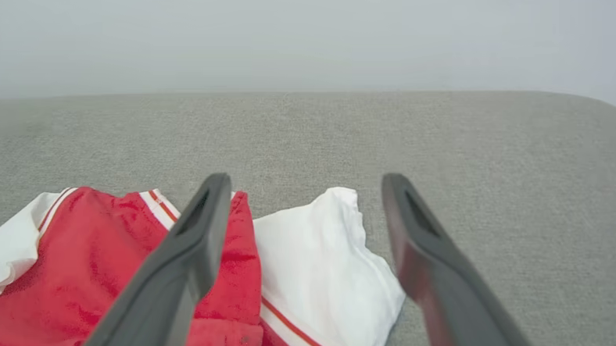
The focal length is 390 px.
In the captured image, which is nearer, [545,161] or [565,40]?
[545,161]

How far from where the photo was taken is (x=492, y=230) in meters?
0.291

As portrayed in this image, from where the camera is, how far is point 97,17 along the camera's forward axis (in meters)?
0.593

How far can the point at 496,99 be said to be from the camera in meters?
0.455

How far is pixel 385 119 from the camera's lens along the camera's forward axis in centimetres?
41.6

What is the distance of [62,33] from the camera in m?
0.613

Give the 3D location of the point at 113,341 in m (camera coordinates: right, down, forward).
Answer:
(-0.031, 0.027, 0.061)

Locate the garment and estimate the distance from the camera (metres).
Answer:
(240,322), 0.216 metres

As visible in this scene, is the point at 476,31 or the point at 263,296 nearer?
the point at 263,296

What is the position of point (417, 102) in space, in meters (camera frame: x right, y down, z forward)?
(0.129, -0.083, 0.450)

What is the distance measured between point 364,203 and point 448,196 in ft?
0.232

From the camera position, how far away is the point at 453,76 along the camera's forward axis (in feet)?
2.034

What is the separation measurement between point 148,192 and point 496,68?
1.818ft

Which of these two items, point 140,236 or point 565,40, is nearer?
point 140,236

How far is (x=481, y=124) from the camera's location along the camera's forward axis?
40.3cm

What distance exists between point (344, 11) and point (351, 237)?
0.408 m

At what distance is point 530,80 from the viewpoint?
24.22 inches

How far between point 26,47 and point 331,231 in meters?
0.670
